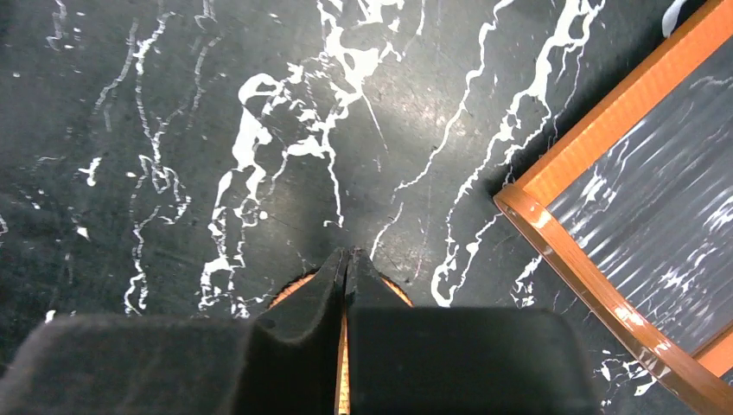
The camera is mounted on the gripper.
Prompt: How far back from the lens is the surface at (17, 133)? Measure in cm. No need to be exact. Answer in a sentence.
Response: Its depth is about 19 centimetres.

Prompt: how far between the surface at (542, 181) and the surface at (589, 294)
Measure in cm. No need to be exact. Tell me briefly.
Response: 7 centimetres

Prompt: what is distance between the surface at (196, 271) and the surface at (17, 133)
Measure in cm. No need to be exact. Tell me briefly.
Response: Just about 11 centimetres.

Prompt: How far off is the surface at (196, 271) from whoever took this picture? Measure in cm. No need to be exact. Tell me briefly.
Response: Roughly 21 centimetres.

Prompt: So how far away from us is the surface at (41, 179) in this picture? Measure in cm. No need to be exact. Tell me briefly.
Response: Approximately 19 centimetres.

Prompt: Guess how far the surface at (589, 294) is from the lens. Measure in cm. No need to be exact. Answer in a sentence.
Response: I'd estimate 20 centimetres.

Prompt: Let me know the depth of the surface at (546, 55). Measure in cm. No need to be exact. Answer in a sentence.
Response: It's about 20 centimetres away.

